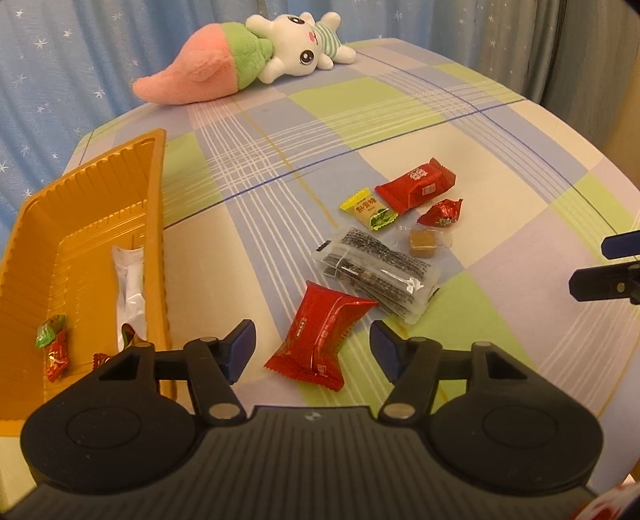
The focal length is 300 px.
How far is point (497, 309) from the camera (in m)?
0.19
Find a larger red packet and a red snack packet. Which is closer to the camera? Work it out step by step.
Larger red packet: pixel (416, 187), depth: about 23.3 cm
Red snack packet: pixel (322, 334), depth: about 16.3 cm
Comparison: 16.3 < 23.3
Answer: red snack packet
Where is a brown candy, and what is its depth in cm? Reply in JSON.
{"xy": [424, 242], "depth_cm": 21.8}
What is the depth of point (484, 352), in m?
0.08
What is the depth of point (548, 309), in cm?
17.8
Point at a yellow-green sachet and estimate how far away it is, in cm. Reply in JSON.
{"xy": [370, 209], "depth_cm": 24.2}
